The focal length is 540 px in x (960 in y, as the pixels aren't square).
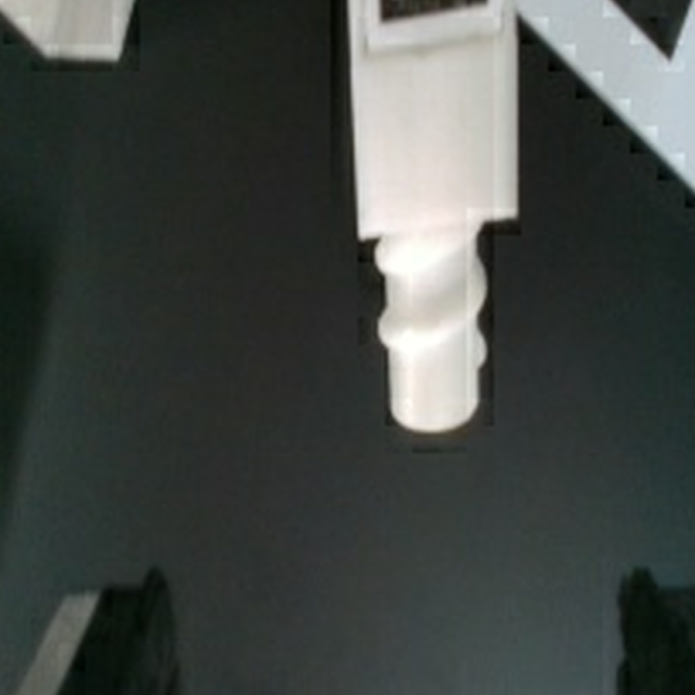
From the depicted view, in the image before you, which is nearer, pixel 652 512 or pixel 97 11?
pixel 97 11

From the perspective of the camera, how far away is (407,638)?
0.153 meters

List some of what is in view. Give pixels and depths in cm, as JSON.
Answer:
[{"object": "white leg", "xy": [430, 134], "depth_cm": 10.4}, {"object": "black table", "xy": [182, 407], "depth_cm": 14.5}]

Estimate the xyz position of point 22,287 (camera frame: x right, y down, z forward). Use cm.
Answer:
(-8.4, -0.9, 14.2)

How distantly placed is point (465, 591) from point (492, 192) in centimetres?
7.1

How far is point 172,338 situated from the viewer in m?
0.142

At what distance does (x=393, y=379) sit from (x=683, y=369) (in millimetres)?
78

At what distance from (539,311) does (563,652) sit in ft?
0.185

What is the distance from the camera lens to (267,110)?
133mm

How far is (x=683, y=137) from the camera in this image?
0.425ft

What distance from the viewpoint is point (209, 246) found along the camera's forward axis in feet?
0.454

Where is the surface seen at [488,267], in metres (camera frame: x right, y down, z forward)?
(0.036, -0.012, 0.136)

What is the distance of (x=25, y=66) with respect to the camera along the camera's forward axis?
0.440ft

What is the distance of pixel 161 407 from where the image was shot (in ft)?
0.477

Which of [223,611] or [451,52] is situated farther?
[223,611]

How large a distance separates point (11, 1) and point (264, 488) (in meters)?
0.084

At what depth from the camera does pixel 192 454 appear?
5.78 inches
